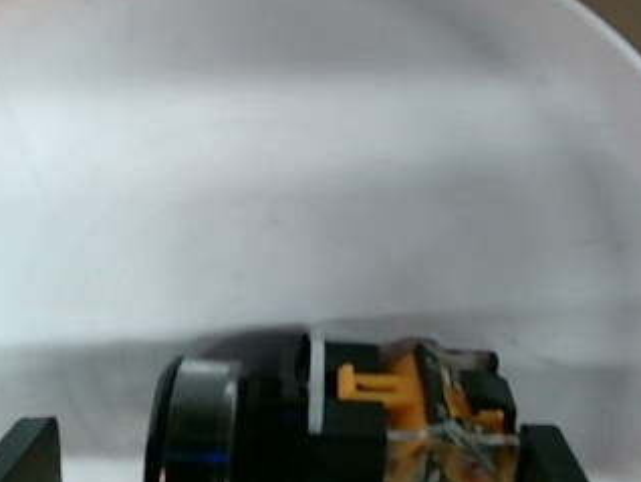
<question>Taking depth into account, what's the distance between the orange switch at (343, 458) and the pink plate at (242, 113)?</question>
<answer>Around 6.4 cm</answer>
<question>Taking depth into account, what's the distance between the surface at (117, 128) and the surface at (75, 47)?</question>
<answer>Around 1.7 cm</answer>
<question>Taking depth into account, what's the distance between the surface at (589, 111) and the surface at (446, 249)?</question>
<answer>Around 3.8 cm</answer>
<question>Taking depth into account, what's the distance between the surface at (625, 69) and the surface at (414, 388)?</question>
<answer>Around 6.9 cm</answer>
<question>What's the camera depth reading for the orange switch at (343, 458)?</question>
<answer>Around 14.0 cm</answer>
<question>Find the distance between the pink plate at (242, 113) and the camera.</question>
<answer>Around 14.3 cm</answer>
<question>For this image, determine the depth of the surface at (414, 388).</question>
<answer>Around 15.0 cm</answer>
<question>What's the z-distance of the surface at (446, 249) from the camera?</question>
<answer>Around 15.2 cm</answer>
